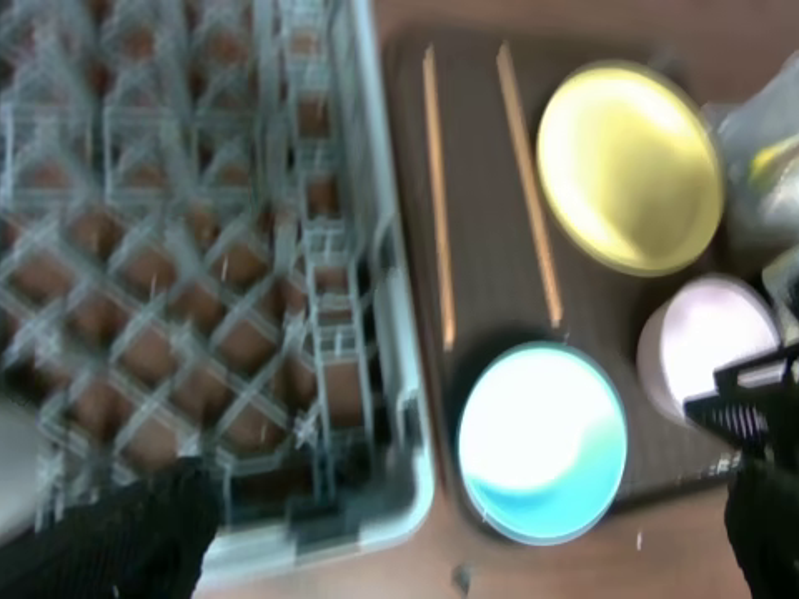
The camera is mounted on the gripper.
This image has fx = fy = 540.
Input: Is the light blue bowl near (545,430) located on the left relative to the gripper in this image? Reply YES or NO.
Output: NO
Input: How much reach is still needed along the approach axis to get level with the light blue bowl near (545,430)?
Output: ~24.1 centimetres
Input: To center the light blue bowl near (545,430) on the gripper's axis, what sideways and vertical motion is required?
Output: right by 5.9 centimetres and down by 18.6 centimetres
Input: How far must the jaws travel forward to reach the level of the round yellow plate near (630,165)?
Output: ~41.6 centimetres
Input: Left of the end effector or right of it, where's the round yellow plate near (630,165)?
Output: right
